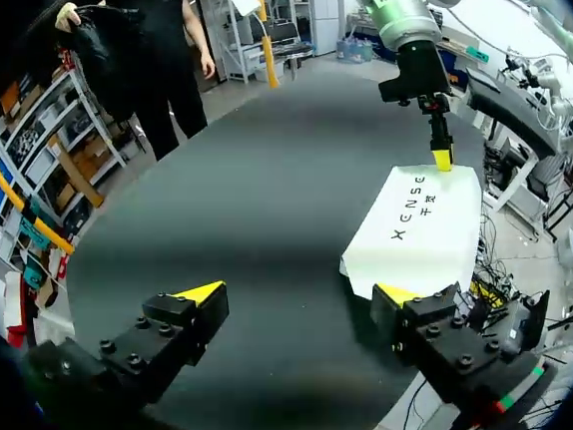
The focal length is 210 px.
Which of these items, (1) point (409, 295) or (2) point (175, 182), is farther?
(2) point (175, 182)

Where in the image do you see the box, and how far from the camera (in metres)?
(419, 231), 0.204 metres

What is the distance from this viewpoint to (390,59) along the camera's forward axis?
9.720 feet

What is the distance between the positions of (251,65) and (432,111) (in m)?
3.176

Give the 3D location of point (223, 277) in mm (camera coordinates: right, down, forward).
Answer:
(-93, 91, 288)

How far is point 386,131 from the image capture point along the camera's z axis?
1.420 ft

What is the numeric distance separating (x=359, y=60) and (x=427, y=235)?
393.3 cm

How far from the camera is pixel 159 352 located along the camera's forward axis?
0.048 metres

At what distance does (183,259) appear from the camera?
0.311 meters

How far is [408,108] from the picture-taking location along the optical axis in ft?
1.618

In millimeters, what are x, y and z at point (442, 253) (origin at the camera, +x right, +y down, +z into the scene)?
(160, 41, 171)

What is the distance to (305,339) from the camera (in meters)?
0.228

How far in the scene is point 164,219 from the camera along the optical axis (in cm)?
36.3

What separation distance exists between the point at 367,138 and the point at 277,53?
1.473 meters

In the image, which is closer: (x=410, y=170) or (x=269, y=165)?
(x=410, y=170)

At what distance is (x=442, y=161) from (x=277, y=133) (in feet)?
1.173

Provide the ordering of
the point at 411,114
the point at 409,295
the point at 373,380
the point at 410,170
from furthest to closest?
the point at 411,114 → the point at 410,170 → the point at 373,380 → the point at 409,295

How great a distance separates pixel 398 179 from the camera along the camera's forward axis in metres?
0.291
